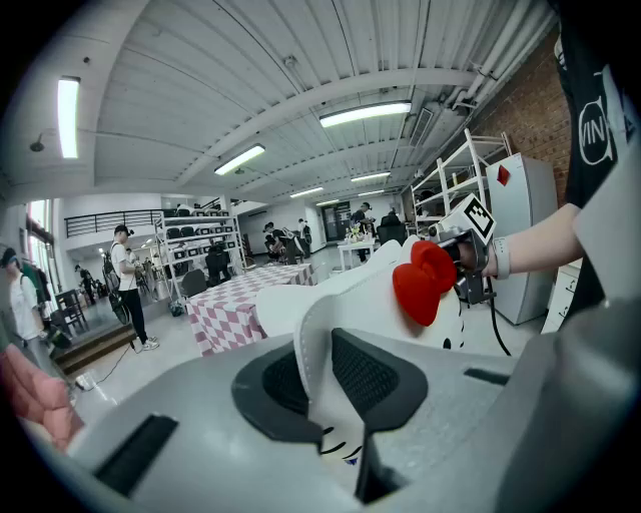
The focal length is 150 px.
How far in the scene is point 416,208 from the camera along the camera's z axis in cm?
384.8

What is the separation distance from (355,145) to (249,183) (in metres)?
3.268

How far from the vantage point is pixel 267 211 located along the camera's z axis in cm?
552.5

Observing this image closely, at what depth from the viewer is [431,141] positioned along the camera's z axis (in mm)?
2261

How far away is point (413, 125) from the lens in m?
2.170

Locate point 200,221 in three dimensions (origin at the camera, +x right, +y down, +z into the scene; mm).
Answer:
(-2973, -812, 3110)

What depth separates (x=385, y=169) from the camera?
4.653 meters

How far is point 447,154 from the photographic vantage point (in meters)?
2.403

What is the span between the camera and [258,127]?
1.738m

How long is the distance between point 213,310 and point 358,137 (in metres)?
3.681

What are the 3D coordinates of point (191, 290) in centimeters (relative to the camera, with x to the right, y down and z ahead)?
(-219.4, 59.7, 206.8)

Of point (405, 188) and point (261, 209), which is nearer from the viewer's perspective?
point (405, 188)

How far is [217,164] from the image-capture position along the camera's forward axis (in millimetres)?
2661

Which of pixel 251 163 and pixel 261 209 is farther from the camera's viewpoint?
pixel 261 209

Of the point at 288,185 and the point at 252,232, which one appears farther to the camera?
the point at 252,232

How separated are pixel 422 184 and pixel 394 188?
2015 mm

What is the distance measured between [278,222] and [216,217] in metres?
2.402

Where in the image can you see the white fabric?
(371, 292)
